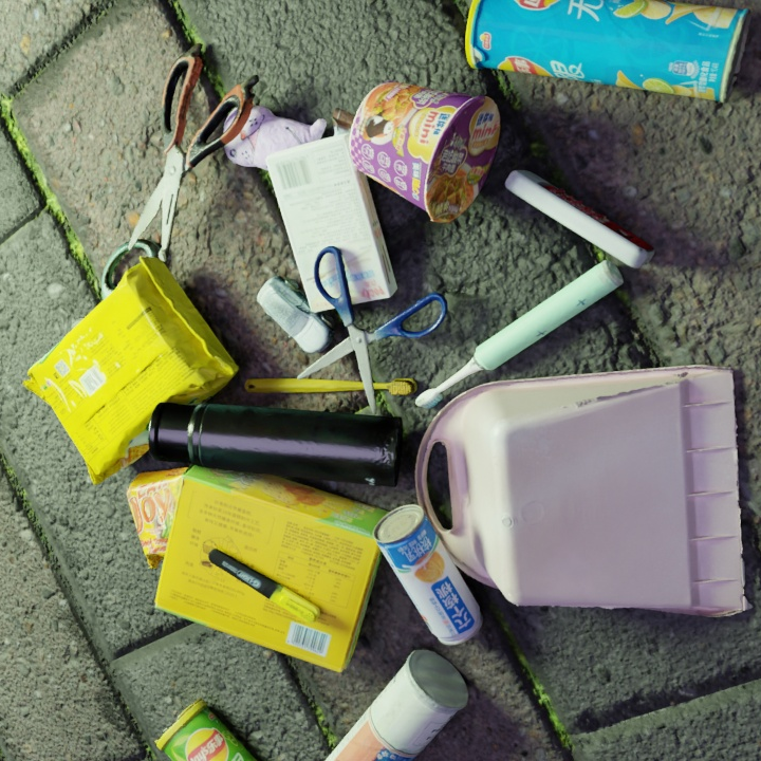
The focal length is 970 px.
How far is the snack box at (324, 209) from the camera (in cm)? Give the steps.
Edges: (308, 143), (355, 304)
Actual size parallel to the image plane ≈ 16.0 cm
Size in pixels = √((355 − 308)² + (304 − 143)²) = 168 px
Depth = focal length × actual size / size in pixels = 970 × 16.0 / 168 = 92.4 cm
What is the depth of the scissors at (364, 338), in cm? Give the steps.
Edges: (314, 260), (444, 319)
Actual size parallel to the image plane ≈ 13.6 cm
Size in pixels = √((444 − 314)² + (319 − 260)²) = 143 px
Depth = focal length × actual size / size in pixels = 970 × 13.6 / 143 = 92.3 cm
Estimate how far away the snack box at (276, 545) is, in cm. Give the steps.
Edges: (168, 535), (369, 592)
Actual size parallel to the image plane ≈ 21.2 cm
Size in pixels = √((369 − 168)² + (592 − 535)²) = 209 px
Depth = focal length × actual size / size in pixels = 970 × 21.2 / 209 = 98.4 cm
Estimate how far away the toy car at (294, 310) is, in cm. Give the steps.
Edges: (264, 283), (327, 346)
Actual size parallel to the image plane ≈ 9.0 cm
Size in pixels = √((327 − 264)² + (346 − 283)²) = 89 px
Depth = focal length × actual size / size in pixels = 970 × 9.0 / 89 = 98.1 cm
